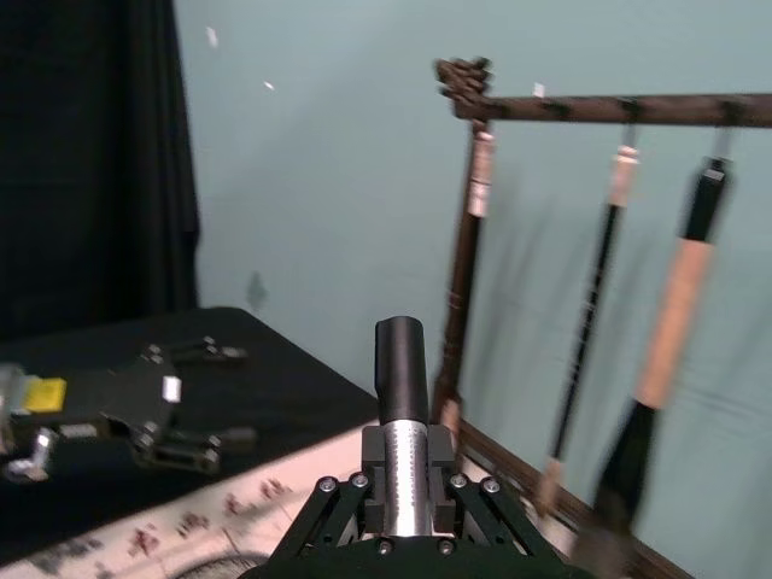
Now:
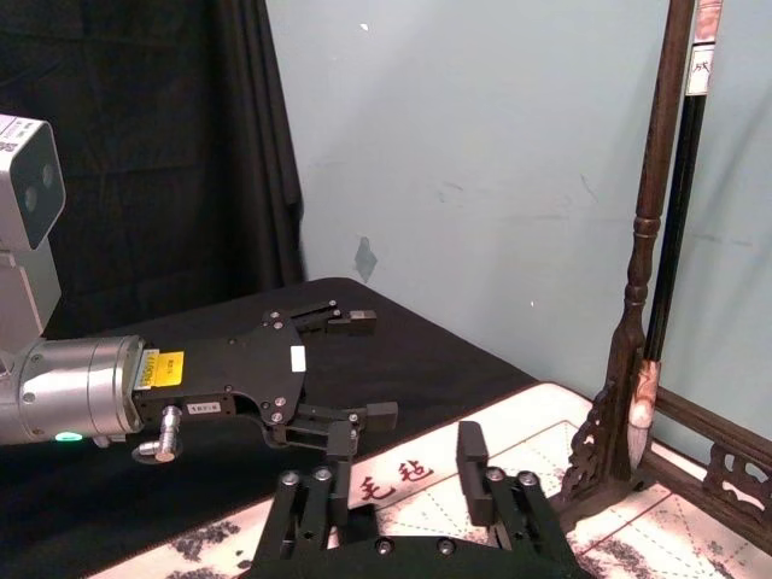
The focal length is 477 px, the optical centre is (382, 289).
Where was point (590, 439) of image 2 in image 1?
hidden
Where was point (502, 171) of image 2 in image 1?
[374, 231]
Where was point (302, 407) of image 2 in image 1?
[171, 431]
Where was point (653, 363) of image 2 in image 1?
[452, 402]
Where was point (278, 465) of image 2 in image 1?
[150, 482]
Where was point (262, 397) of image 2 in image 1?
[134, 422]
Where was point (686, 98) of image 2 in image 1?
[470, 216]
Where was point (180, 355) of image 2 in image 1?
[60, 382]
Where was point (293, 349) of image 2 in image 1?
[168, 381]
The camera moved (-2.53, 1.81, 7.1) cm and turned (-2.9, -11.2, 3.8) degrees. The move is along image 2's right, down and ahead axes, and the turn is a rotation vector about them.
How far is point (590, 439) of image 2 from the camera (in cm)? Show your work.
Same point in image 1: hidden, so can't triangulate
Depth by eye ≈ 30.0 cm
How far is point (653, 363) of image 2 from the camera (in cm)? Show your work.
Same point in image 1: (452, 402)
Lens distortion: small
With the camera's turn undone = (452, 402) rotated by (2.9, 11.2, -3.8) degrees = (557, 374)
Shift in x = 557 - 653 = -96 px
Pixels from centre = 557 - 382 = 175 px
Depth = (focal length · move right - pixels from centre · move ahead) / shift = (477 · (-2.53) - 175 · 7.1) / (-96) = (-1206.81 - 1242.5) / (-96) = -2449.31 / (-96) = 25.5 cm
